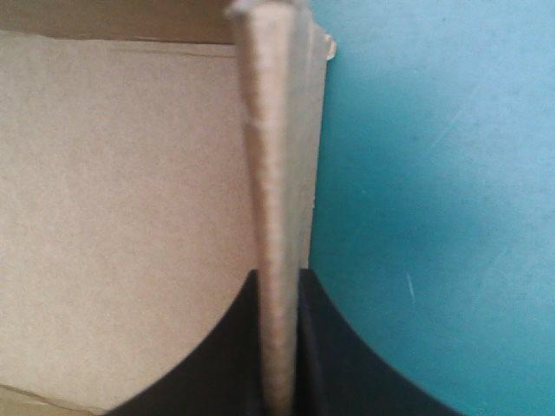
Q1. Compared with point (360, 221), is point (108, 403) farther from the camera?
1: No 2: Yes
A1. 2

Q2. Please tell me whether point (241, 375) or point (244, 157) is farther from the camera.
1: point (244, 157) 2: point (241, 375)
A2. 1

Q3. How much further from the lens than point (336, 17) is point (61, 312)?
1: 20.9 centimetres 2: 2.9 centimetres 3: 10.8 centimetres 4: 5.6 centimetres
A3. 4

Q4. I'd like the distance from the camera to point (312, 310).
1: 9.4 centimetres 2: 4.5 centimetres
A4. 1

